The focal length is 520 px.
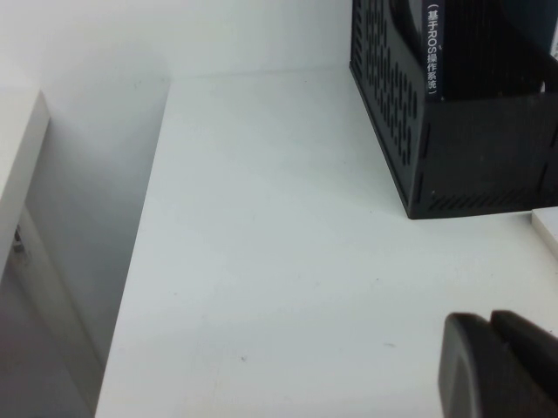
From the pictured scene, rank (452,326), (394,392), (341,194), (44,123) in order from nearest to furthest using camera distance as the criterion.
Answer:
(452,326), (394,392), (341,194), (44,123)

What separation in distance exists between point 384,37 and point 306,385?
0.276 m

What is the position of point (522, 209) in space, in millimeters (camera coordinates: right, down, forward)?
(176, -5, 379)

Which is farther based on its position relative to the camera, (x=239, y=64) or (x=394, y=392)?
(x=239, y=64)

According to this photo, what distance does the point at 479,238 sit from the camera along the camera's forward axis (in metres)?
0.365

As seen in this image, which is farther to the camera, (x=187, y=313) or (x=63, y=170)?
(x=63, y=170)

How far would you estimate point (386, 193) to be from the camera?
0.411 meters

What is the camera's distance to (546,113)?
1.051 ft

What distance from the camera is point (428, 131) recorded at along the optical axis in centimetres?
33.3

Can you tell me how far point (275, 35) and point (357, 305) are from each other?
1.122 feet

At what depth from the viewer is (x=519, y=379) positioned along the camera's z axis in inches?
3.25

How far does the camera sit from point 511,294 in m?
0.324

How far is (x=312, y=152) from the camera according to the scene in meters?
0.461

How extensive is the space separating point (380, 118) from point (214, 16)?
21.5cm

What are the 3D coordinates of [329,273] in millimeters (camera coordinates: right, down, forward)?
(35, 38, 348)

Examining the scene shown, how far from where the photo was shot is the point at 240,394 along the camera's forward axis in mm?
284

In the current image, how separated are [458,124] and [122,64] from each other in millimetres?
384

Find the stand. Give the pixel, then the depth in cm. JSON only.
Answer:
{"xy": [452, 131], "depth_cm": 33.0}
